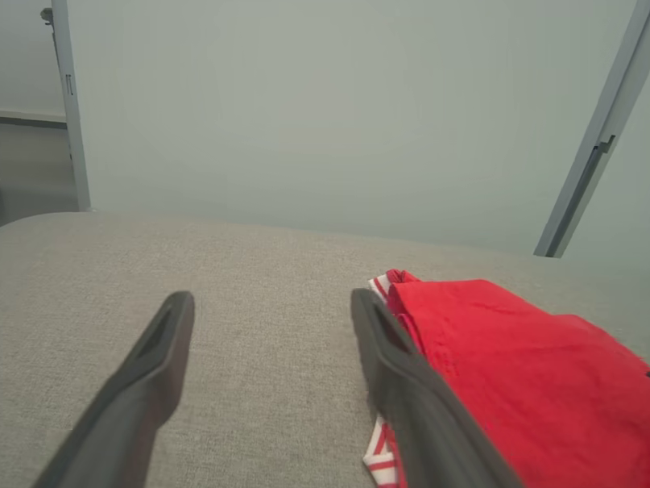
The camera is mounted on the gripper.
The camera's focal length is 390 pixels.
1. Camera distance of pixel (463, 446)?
Approx. 62 mm.
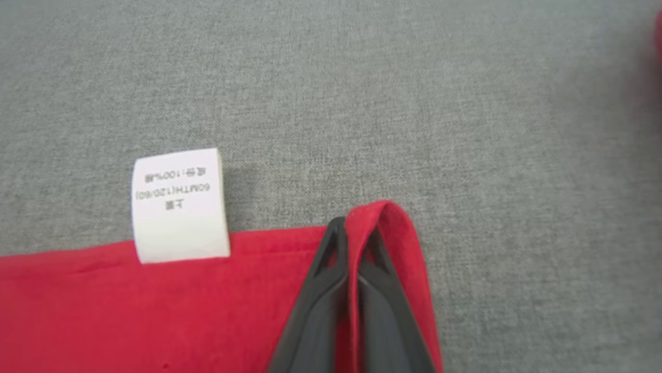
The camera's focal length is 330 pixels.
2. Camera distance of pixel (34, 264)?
Approx. 111 mm.
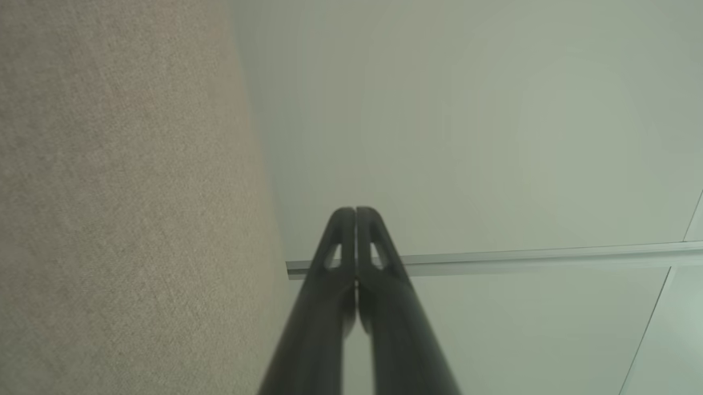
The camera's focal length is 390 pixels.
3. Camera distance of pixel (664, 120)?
Approx. 735 mm.
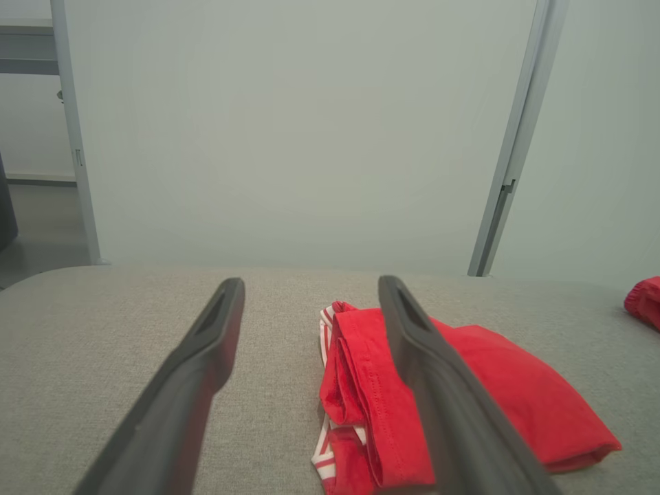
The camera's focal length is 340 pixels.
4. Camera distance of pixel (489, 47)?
Approx. 741 mm.
